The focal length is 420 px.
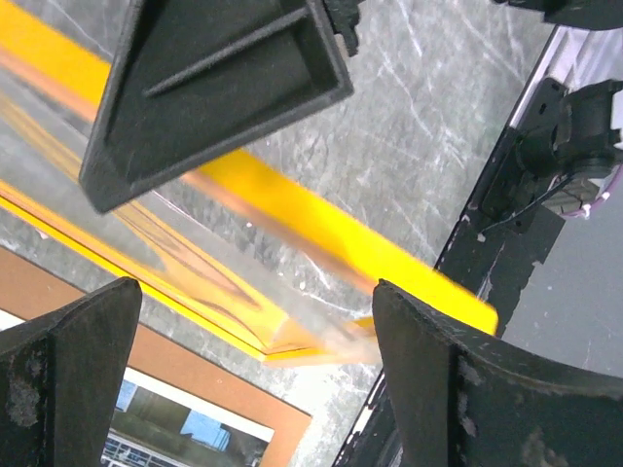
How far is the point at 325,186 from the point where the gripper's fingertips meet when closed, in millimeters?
369

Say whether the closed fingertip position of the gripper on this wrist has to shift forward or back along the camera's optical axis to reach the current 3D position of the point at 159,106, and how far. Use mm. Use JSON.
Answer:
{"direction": "back", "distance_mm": 35}

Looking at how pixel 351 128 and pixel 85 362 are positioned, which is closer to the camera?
pixel 85 362

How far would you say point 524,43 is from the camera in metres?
0.57

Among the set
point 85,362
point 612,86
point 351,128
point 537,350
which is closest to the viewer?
point 85,362

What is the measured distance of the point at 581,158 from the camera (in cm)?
45.1

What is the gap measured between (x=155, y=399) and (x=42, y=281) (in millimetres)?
180

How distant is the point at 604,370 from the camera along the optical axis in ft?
1.89

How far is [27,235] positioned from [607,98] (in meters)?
0.60

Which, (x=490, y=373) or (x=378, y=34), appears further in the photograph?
(x=378, y=34)

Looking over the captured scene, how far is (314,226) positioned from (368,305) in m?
0.36

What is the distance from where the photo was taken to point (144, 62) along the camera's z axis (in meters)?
0.11

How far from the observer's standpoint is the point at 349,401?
1.653 ft

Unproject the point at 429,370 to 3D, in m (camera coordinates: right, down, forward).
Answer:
(0.027, 0.031, 0.098)

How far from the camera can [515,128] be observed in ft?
1.83

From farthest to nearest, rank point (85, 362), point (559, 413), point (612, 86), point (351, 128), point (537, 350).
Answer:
1. point (537, 350)
2. point (351, 128)
3. point (612, 86)
4. point (85, 362)
5. point (559, 413)

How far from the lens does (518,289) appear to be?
0.55m

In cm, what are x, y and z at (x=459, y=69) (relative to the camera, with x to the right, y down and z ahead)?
(18.7, -20.8, 55.1)

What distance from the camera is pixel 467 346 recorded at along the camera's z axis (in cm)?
8.9

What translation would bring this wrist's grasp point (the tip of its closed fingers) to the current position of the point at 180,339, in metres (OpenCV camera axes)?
(-0.128, 0.102, 0.316)

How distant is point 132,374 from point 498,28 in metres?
0.62

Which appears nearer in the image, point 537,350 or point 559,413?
point 559,413

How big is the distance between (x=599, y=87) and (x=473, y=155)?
0.15m

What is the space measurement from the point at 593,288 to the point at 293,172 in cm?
41.9

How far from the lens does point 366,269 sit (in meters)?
0.17

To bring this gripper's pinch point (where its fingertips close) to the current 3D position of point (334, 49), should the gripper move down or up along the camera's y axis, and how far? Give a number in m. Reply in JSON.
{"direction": "up", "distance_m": 0.066}

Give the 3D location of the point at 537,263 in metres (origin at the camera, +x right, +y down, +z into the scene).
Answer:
(0.285, 0.038, 0.558)
